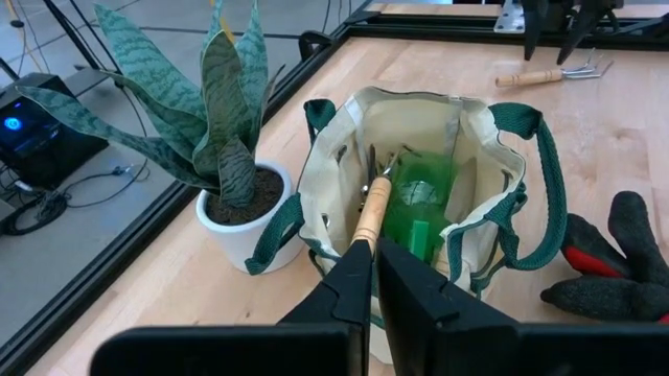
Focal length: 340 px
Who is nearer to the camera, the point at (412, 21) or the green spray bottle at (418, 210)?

the green spray bottle at (418, 210)

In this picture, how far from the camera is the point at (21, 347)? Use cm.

31.3 cm

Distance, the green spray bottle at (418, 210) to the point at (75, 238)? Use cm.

203.2 cm

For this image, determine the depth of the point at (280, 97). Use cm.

55.8 cm

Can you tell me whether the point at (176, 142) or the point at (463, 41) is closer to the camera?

the point at (176, 142)

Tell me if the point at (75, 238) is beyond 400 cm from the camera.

no

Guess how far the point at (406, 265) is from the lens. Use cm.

8.3 cm

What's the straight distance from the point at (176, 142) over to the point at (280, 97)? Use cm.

32.3 cm

